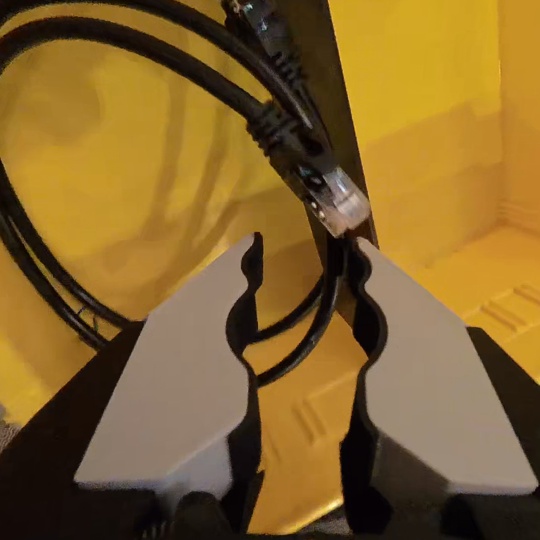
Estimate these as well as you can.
How far off is the spot at <178, 410> from whoever took this picture?
1) 29 millimetres 2) 46 millimetres 3) 120 millimetres 4) 75 millimetres
=> 4
As seen in the photo, which lies farther from the camera: the spot at <152, 394> or the spot at <338, 98>?
1) the spot at <338, 98> 2) the spot at <152, 394>
=> 1
Need the camera-distance difference: the spot at <364, 147> minus the spot at <286, 491>.
1) 102 millimetres 2) 213 millimetres 3) 445 millimetres 4) 49 millimetres
=> 4
Any idea how far the spot at <338, 98> is from the spot at <152, 394>?
1) 221 millimetres 2) 105 millimetres 3) 465 millimetres
=> 2
Which is more close to camera, the spot at <520, 471> or the spot at <519, 200>?
1) the spot at <519, 200> 2) the spot at <520, 471>
=> 2
distance from the spot at <519, 200> to the spot at <520, 471>?
1) 429 millimetres 2) 237 millimetres 3) 131 millimetres 4) 73 millimetres
=> 2
